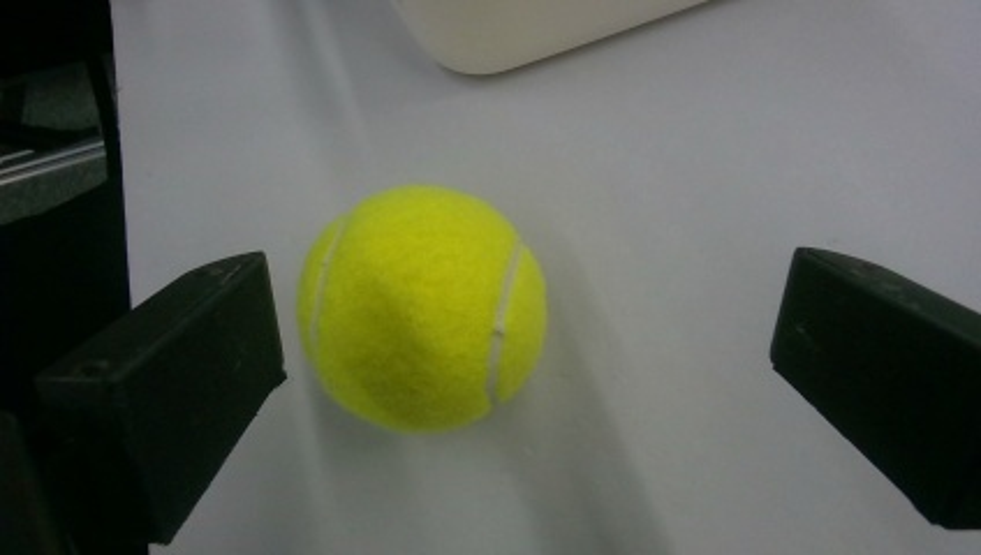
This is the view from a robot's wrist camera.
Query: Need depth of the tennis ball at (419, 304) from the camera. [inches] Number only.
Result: 4.3
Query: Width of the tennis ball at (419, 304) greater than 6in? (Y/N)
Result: N
